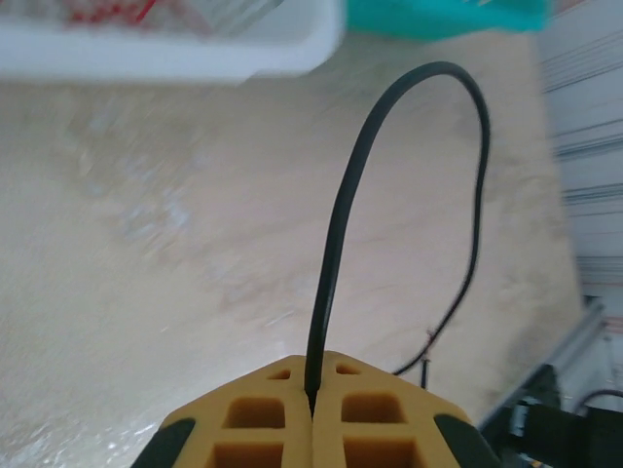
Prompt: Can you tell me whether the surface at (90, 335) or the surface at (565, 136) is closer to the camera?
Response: surface at (90, 335)

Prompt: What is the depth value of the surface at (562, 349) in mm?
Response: 549

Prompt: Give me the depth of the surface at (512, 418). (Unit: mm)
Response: 446

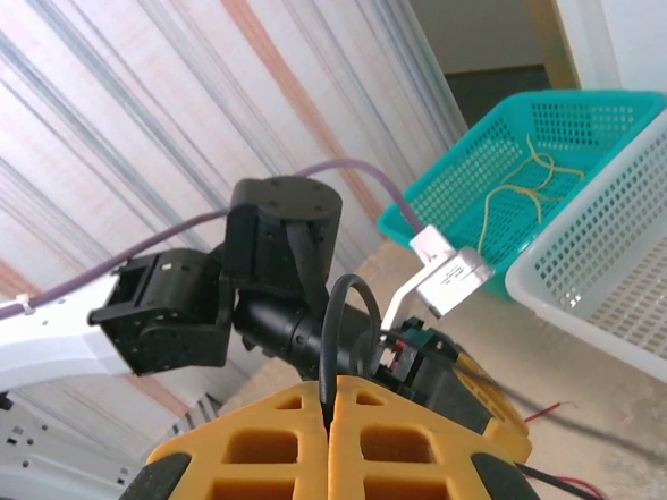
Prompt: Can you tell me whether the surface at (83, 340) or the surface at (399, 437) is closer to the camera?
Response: surface at (399, 437)

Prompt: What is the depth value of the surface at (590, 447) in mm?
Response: 432

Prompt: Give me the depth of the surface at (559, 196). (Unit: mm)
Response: 681

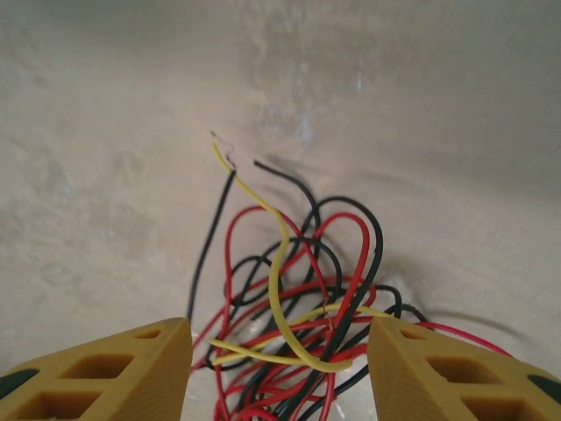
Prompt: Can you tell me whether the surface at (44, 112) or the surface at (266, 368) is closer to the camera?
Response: surface at (266, 368)

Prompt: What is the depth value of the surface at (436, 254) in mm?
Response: 192

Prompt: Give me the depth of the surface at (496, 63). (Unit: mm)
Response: 180

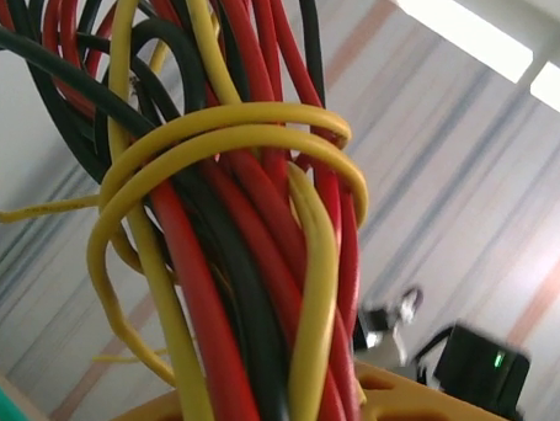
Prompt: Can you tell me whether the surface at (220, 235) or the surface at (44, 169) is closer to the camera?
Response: surface at (220, 235)

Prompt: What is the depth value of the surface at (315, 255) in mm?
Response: 68

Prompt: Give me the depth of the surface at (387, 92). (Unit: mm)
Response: 870

